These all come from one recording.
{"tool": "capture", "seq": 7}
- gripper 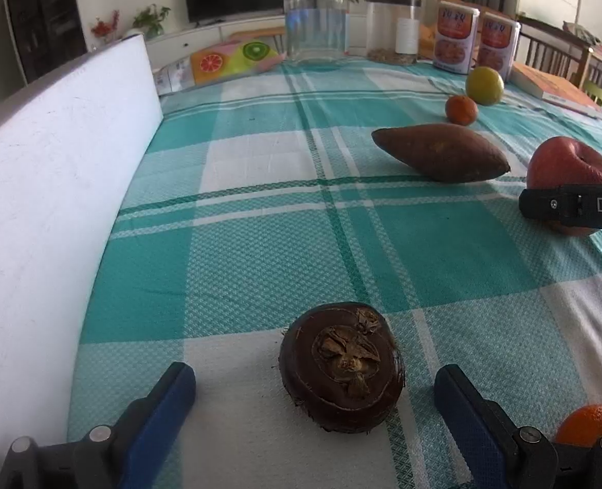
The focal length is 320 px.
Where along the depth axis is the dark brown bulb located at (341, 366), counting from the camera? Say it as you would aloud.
Nine centimetres.
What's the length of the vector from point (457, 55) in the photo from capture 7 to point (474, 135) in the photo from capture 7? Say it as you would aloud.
Thirty-three centimetres.
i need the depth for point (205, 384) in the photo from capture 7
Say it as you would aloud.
Eleven centimetres.
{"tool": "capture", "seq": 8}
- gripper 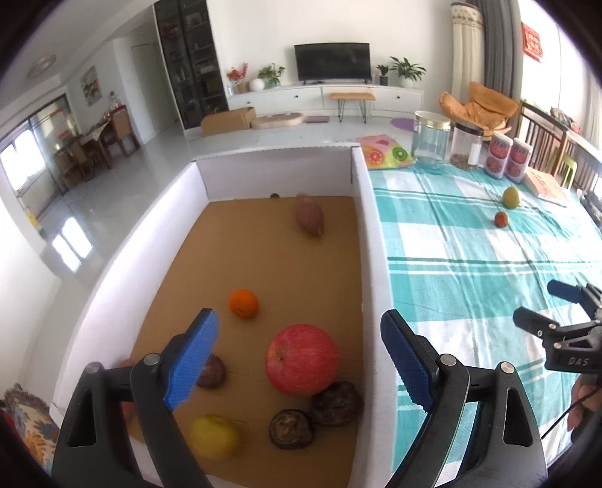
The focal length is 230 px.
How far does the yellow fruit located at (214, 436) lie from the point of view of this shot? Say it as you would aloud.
Fourteen centimetres.
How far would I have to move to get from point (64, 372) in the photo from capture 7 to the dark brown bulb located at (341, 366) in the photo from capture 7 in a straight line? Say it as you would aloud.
Twelve centimetres.
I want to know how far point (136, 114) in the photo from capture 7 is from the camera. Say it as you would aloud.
Twenty-two centimetres.
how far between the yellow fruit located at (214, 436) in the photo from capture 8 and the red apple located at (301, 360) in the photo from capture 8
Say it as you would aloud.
Eleven centimetres.
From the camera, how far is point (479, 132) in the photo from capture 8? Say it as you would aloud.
Thirty-eight centimetres.
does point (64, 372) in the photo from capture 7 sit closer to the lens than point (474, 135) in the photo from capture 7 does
Yes.
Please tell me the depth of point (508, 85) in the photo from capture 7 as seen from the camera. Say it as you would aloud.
Forty centimetres.
